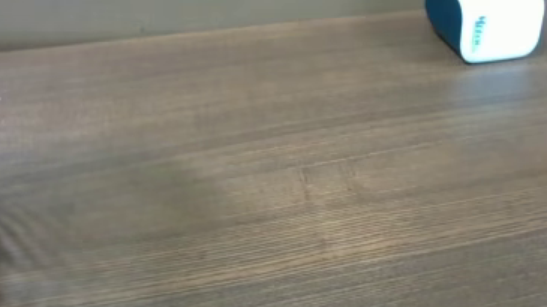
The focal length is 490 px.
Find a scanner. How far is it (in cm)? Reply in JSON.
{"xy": [484, 2], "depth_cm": 45.6}
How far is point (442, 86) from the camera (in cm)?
45.6
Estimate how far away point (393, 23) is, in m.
0.563
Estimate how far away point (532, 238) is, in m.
0.313
